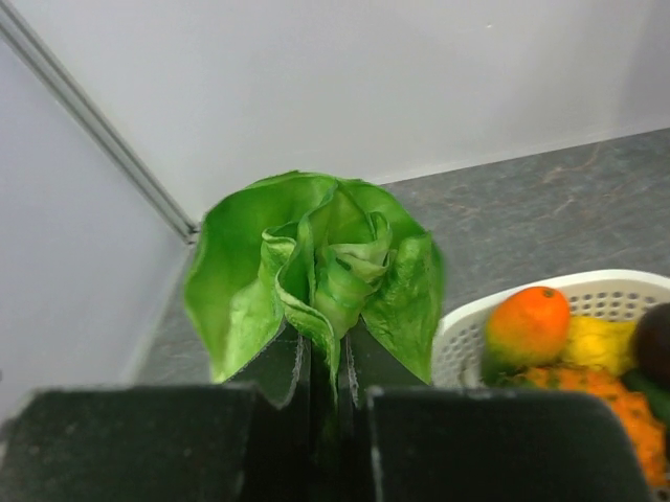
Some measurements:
Operator: How far does the camera sit from the point at column 290, row 212? Use a full sentence.
Robot: The depth of the point at column 290, row 212 is 166 mm.
Operator: Find the distance between the point at column 277, row 50 and the point at column 219, row 307. Reply in plain English.
Robot: Straight-line distance, the point at column 277, row 50 to the point at column 219, row 307: 502 mm.
Operator: distance the point at column 439, row 144 and the point at column 597, row 356
Use a full sentence.
Robot: The Euclidean distance from the point at column 439, row 144 to the point at column 597, row 356 measures 398 mm.
Operator: The point at column 597, row 356 nearer to the lens than the point at column 439, row 144? True or false?
Robot: true
Operator: From the camera, how far is the point at column 154, row 45? Use a full sentence.
Robot: Relative to the camera, the point at column 154, row 45 sits at a depth of 575 mm.
Operator: Please report the distance between the lens and the point at column 219, row 307. Use a full sentence.
Robot: The point at column 219, row 307 has a depth from the camera of 162 mm.
Operator: Give the depth of the point at column 277, row 50 relative to the camera. Use a full sentence.
Robot: Seen from the camera, the point at column 277, row 50 lies at a depth of 562 mm.
Operator: How far back from the lens is the point at column 18, row 163? Use a full sentence.
Robot: The point at column 18, row 163 lies at roughly 555 mm from the camera.
